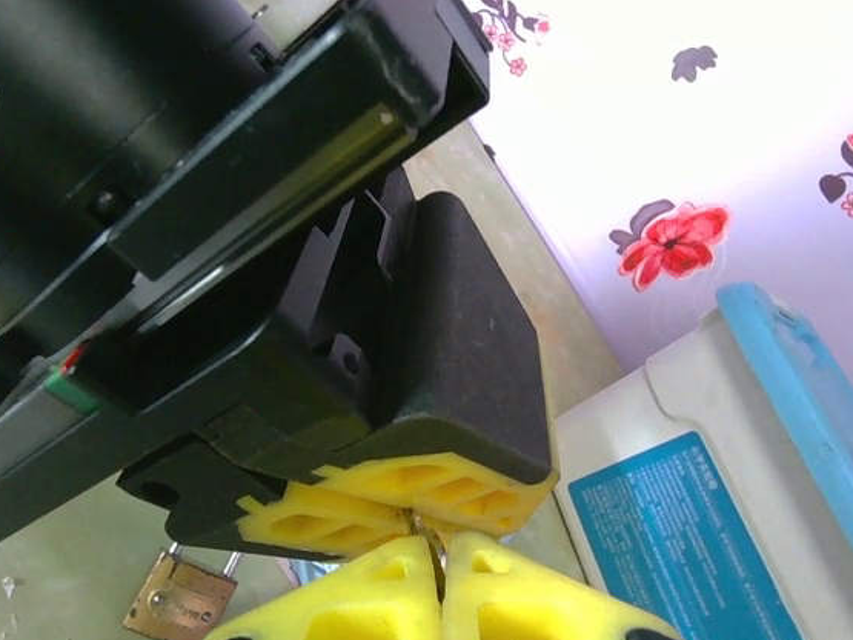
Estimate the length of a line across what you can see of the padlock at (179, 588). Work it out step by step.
Actual span ≈ 2.9 cm
Edge pixels: (150, 574), (223, 610)
Span in the image = sqrt((223 - 150)^2 + (610 - 574)^2) = 81 px
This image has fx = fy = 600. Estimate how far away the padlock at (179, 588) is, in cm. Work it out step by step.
Depth = focal length * actual span / span in the image = 600 * 2.9 / 81 = 21.5 cm
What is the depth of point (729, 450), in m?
0.347
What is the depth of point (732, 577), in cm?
34.2
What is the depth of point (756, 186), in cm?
58.1
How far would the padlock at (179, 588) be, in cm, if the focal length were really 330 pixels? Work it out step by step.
Depth = focal length * actual span / span in the image = 330 * 2.9 / 81 = 11.8 cm
